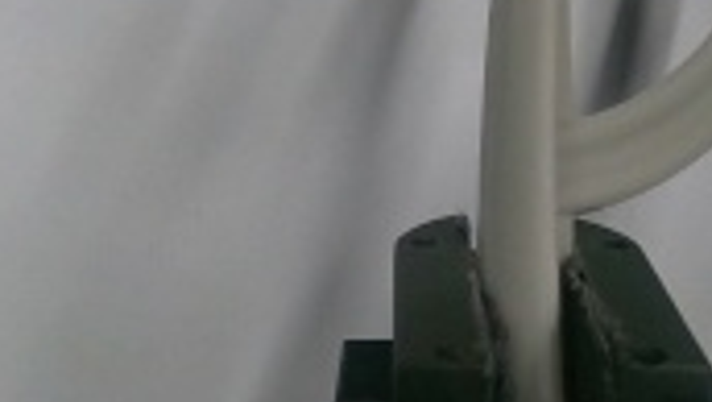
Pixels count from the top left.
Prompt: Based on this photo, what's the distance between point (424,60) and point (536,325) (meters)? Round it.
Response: The distance is about 0.09 meters.

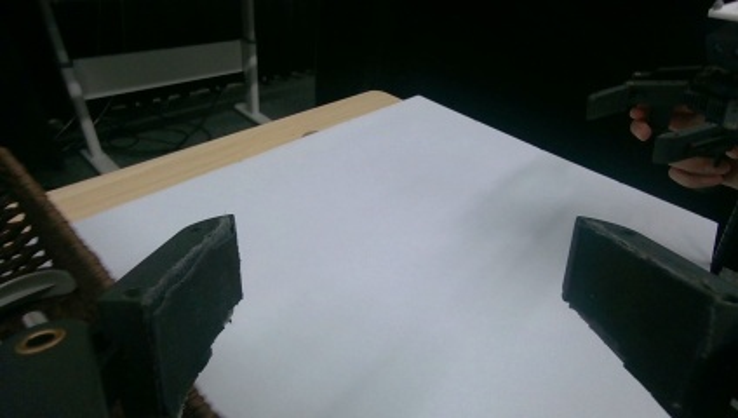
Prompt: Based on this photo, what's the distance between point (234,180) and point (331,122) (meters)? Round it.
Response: The distance is about 0.27 meters.

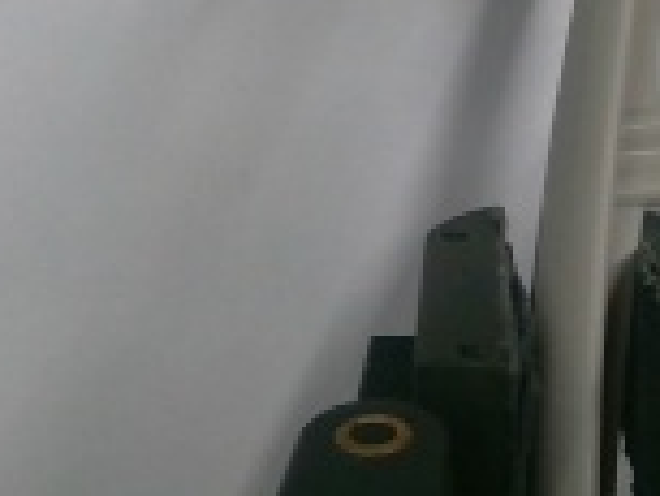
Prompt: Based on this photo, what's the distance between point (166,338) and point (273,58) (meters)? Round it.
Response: The distance is about 0.05 meters.

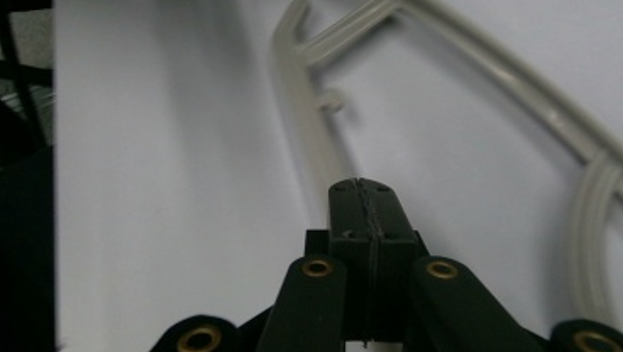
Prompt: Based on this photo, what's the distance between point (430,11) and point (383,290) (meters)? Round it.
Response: The distance is about 0.15 meters.

